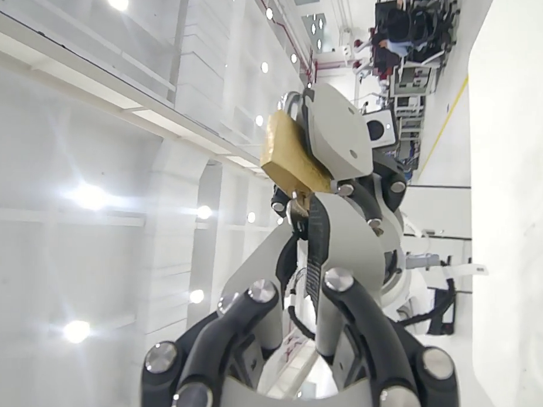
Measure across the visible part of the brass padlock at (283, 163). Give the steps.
Physical size: about 2.8 cm
Endpoints: (267, 174), (305, 149)
Apparent size = sqrt((305 - 267)^2 + (174 - 149)^2) = 45 px
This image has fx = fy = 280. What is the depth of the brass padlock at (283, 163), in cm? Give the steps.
Distance from the camera = focal length * physical size / apparent size = 280 * 2.8 / 45 = 17.4 cm
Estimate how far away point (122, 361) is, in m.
3.689
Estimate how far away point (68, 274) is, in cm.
296.4
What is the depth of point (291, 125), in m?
0.170
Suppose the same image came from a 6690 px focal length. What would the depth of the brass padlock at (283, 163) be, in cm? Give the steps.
Distance from the camera = focal length * physical size / apparent size = 6690 * 2.8 / 45 = 416.3 cm
